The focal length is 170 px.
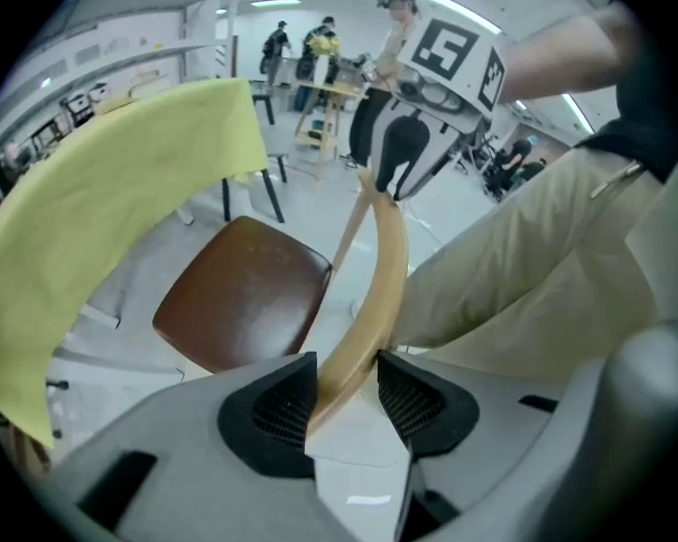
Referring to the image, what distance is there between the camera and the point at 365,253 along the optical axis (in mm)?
1141

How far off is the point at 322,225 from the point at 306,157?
1024 millimetres

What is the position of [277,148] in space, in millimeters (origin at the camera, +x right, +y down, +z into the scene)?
(-312, -613, 715)

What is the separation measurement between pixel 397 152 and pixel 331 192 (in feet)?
4.22

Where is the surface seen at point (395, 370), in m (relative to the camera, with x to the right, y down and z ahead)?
(0.029, 0.053, 0.080)

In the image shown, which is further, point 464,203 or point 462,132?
point 464,203

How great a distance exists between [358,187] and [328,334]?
132.3 centimetres

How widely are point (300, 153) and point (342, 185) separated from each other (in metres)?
0.68

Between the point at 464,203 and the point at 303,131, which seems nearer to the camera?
the point at 303,131

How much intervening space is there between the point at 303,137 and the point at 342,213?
2.534 feet

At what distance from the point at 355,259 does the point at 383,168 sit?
2.984ft

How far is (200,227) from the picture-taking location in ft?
2.92

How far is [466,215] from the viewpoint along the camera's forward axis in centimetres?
193.4

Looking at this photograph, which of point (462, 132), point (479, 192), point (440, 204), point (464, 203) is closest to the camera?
point (462, 132)

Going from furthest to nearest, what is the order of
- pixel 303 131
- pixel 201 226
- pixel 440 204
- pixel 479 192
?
pixel 479 192 → pixel 440 204 → pixel 303 131 → pixel 201 226

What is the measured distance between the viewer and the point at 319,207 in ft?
4.03

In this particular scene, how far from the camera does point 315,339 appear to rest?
31.31 inches

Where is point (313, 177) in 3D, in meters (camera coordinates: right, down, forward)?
(-0.237, -0.848, 1.416)

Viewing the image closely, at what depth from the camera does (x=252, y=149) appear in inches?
17.71

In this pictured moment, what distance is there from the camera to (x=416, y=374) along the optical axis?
0.217 ft

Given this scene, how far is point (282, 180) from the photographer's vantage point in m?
1.28

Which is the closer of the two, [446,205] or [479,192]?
[446,205]

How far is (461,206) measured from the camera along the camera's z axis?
2.02 m
